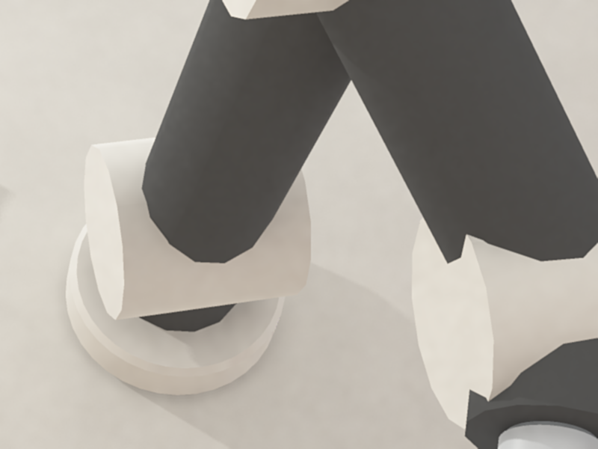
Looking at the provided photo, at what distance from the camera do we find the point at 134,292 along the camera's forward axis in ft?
4.151

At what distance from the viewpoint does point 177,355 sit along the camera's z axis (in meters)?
1.346

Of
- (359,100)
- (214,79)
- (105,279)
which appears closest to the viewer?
(214,79)

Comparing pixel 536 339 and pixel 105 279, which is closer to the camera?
pixel 536 339

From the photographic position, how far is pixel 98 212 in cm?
130.5

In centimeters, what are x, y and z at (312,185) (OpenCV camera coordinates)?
(0.9, -2.7, 146.7)

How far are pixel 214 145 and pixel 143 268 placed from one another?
0.156 meters

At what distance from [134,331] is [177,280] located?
9.3 cm

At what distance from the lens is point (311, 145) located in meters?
1.147

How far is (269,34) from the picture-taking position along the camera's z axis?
3.291 feet

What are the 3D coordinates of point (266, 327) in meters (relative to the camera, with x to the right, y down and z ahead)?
(-0.021, 0.065, 1.368)

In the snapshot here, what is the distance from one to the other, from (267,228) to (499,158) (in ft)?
1.103

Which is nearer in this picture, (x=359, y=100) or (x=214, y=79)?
(x=214, y=79)

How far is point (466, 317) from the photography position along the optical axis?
0.991 metres

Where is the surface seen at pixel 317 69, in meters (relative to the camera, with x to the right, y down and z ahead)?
(0.009, -0.074, 1.028)

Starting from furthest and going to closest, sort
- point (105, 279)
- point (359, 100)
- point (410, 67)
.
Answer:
point (359, 100) > point (105, 279) > point (410, 67)

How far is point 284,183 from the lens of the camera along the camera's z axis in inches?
46.39

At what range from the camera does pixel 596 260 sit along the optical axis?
97.9cm

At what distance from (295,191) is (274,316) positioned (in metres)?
0.124

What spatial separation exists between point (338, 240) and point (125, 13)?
0.224m

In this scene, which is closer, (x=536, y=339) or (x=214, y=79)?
(x=536, y=339)

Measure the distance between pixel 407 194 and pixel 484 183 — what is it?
0.518m

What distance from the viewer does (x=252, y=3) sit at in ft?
3.005
